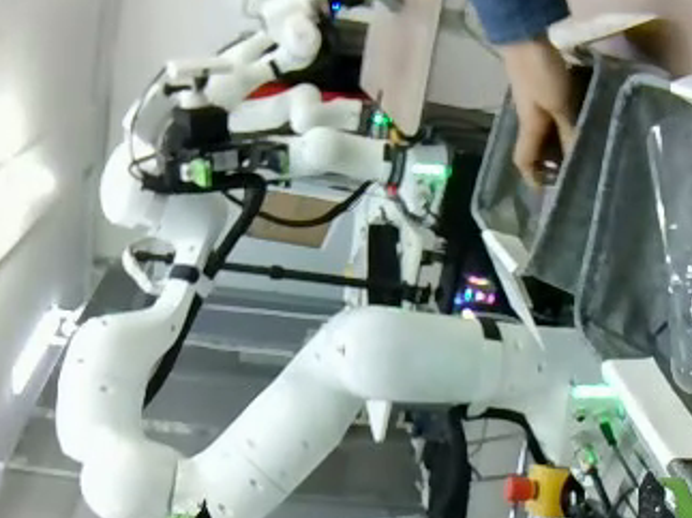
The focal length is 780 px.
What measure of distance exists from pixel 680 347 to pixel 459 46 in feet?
5.258

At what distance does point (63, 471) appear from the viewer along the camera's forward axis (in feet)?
13.738

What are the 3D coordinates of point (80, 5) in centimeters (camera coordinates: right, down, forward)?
(-175.9, -169.4, 481.0)

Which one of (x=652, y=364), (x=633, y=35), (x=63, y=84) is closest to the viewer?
(x=652, y=364)

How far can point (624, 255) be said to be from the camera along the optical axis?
0.624 m

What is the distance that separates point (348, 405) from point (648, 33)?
52.7cm

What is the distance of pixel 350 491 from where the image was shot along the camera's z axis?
4.039 meters

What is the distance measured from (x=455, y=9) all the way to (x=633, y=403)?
62.57 inches

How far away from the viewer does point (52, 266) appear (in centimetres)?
491.5

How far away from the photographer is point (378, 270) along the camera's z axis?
6.997ft

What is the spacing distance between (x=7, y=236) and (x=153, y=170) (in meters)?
3.639

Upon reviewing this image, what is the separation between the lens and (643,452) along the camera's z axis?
87.2 centimetres

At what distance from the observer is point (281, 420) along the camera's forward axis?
0.888m

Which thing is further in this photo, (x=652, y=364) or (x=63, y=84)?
(x=63, y=84)

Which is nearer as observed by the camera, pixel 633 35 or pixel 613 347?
pixel 613 347

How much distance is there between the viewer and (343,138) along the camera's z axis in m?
2.182

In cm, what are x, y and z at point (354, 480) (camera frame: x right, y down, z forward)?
(3.9, 119.3, 411.1)

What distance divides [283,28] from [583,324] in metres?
1.653

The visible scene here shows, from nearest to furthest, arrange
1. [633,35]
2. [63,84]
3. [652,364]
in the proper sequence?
[652,364] < [633,35] < [63,84]

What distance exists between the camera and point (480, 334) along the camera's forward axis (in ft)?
3.050

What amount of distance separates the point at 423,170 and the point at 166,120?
46.08 inches

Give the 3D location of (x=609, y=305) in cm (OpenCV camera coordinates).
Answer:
(22.0, 3.7, 63.0)
